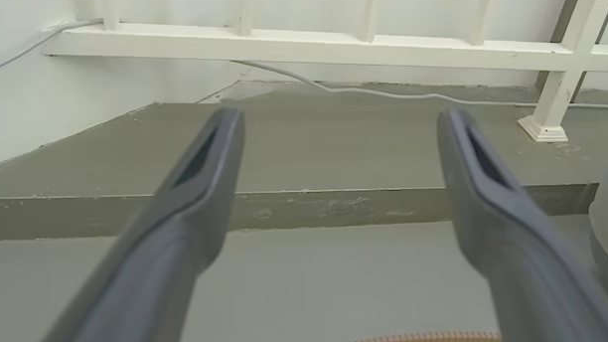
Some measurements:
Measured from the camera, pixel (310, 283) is 69 cm away.
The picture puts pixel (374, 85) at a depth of 98 cm.
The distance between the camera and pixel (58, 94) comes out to 72 cm.
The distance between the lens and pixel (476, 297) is 70 cm.
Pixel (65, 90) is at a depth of 73 cm.
